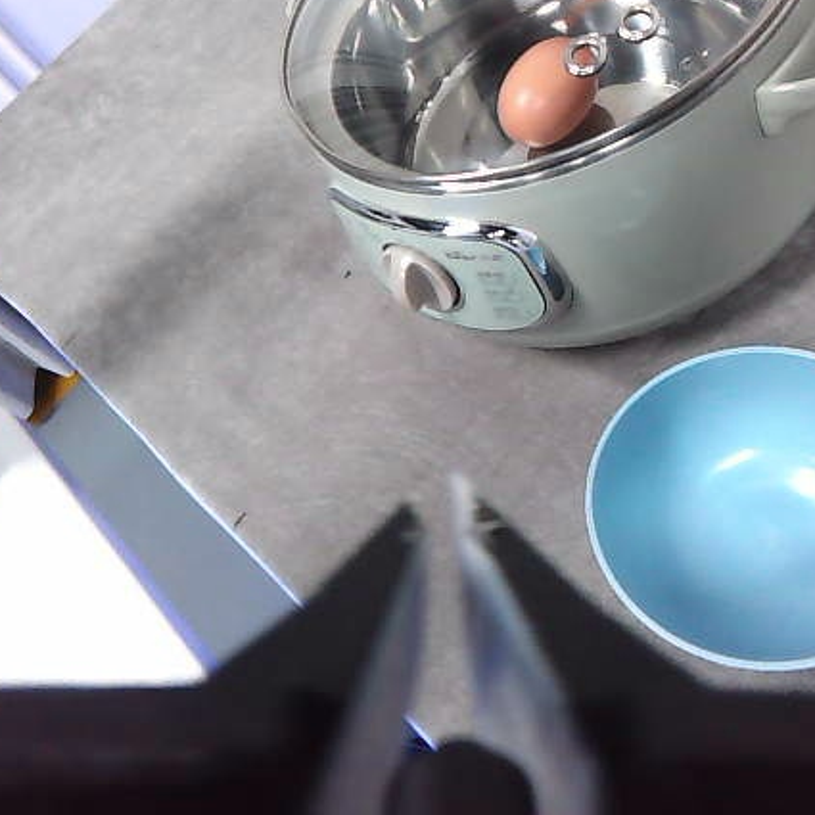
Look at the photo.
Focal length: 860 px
sideways alignment to the bowl at (768,505): 12.8 centimeters to the right
end effector to the bowl at (768,505) axial: 18.4 centimeters
